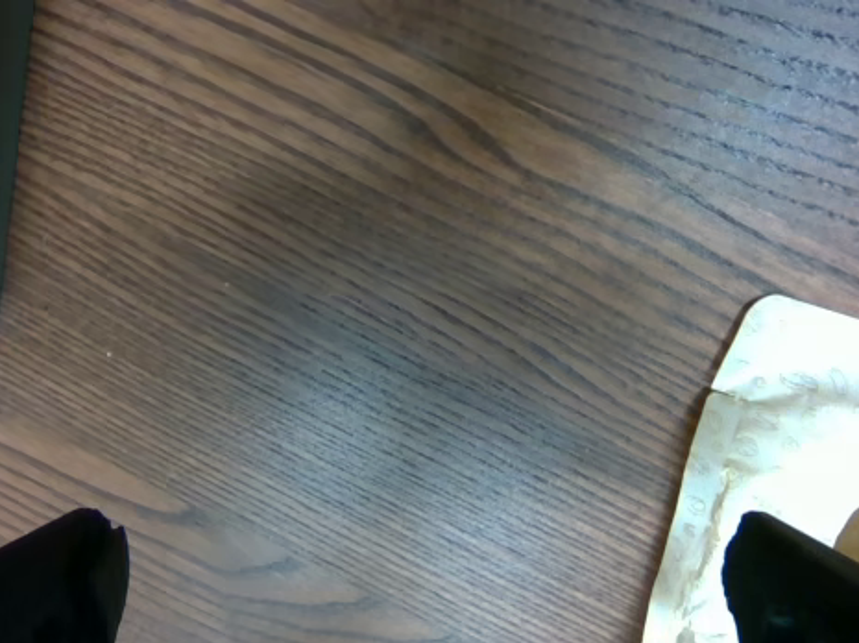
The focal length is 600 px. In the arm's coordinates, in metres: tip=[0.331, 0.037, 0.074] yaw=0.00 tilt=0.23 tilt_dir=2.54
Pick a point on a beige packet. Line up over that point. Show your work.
Beige packet: pixel (843, 436)
Where the gripper would land: (458, 364)
Offset right in the image ≈ 0.098 m
Offset up in the image ≈ -0.007 m
Image right, in the arm's axes = (cos(yaw), sin(yaw)) = (cos(0.00), sin(0.00)) = (1.000, 0.000)
Image up, in the arm's axes = (-sin(yaw), cos(yaw)) = (0.000, 1.000)
Move = offset right × image right + offset up × image up = 0.098 × (1.000, 0.000) + (-0.007) × (0.000, 1.000) = (0.098, -0.007) m
Target = tip + move = (0.331, 0.037) + (0.098, -0.007) = (0.429, 0.030) m
Length of the move = √(0.098² + (-0.007)²) = 0.098 m
Lined up to begin with (within 0.02 m)? 0.098 ≥ 0.02, so no
